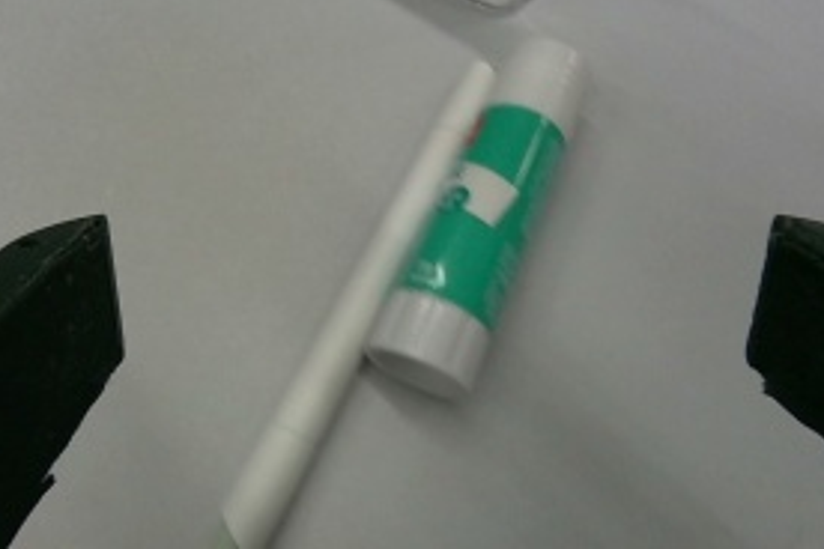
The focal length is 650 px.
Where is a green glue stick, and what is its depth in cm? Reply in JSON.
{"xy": [440, 311], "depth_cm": 14.2}
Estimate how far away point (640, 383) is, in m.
0.152
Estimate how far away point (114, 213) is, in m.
0.193
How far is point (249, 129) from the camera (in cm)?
20.4
